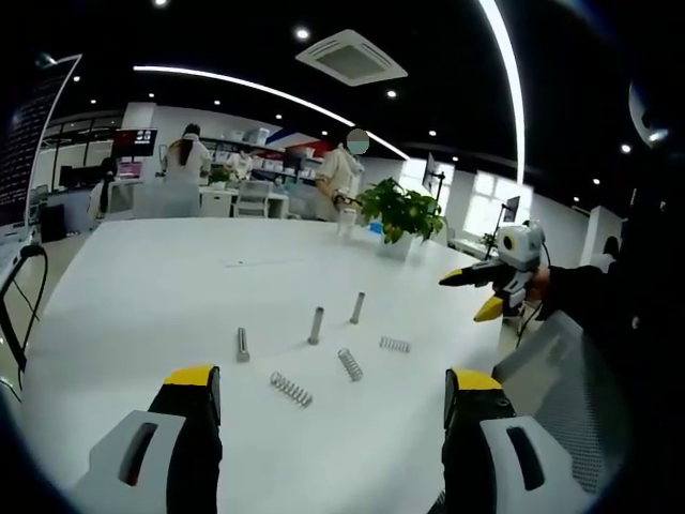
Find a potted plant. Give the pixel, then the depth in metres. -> x=401, y=214, 0.864 m
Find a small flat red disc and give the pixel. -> can't see any small flat red disc
